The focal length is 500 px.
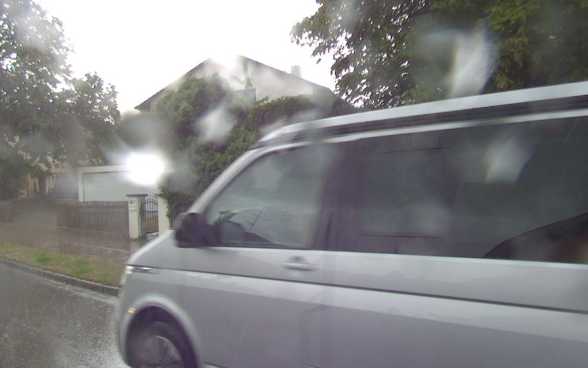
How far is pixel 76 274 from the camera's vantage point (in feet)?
30.1

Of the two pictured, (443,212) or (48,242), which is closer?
(443,212)

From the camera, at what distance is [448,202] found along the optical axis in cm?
242

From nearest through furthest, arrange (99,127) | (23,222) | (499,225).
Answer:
(499,225) < (23,222) < (99,127)

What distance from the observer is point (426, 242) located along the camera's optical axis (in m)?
2.49

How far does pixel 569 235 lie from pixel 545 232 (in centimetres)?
9

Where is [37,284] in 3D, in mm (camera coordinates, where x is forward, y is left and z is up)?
(8813, 4800, -1829)

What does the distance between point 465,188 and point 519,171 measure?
227 millimetres

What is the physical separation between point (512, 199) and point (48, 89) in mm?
30953

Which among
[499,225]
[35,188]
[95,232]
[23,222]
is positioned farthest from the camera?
[35,188]

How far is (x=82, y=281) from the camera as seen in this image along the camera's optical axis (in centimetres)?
889

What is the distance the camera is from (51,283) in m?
9.29

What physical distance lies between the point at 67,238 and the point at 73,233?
59 centimetres

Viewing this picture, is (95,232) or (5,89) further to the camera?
(5,89)

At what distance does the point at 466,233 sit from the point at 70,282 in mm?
8519

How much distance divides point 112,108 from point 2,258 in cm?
2128

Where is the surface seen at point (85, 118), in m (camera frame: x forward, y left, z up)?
(28.85, 12.51, 3.80)

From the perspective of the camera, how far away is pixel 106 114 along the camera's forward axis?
104 ft

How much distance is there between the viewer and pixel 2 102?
28.1 metres

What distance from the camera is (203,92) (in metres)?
13.3

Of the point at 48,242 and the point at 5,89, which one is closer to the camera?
the point at 48,242

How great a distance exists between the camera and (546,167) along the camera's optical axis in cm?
205

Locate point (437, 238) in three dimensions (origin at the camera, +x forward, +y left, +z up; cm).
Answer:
(233, -64, -24)
